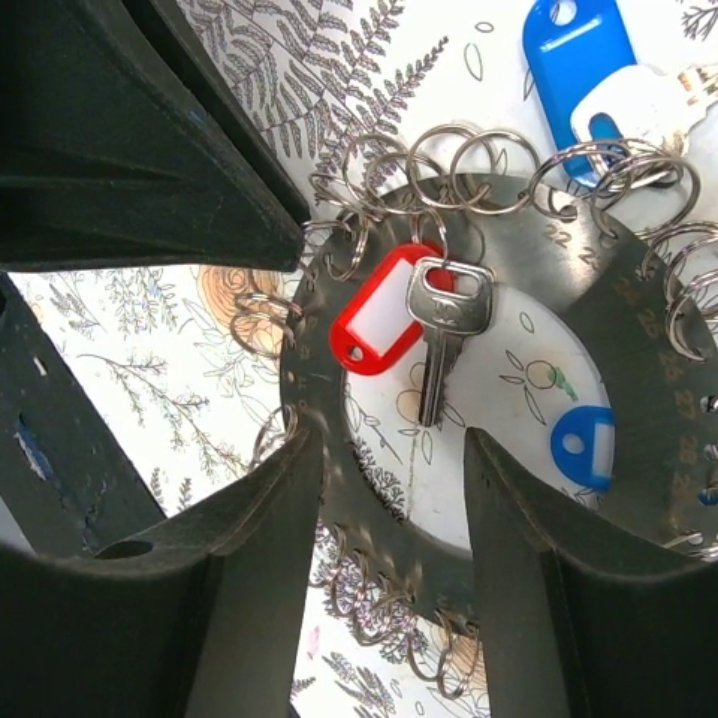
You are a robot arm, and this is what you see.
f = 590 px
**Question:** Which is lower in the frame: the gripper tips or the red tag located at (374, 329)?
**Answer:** The gripper tips are lower in the frame.

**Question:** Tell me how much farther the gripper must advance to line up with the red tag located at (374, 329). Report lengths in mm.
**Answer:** Looking down the gripper's axis, the fingertips are behind the red tag located at (374, 329) by 41 millimeters.

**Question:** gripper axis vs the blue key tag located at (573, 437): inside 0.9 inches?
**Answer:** Nope.

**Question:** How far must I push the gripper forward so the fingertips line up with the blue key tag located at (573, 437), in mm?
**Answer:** Along the gripper's pointing direction, the blue key tag located at (573, 437) lies ahead of the fingertips by 5 millimeters.

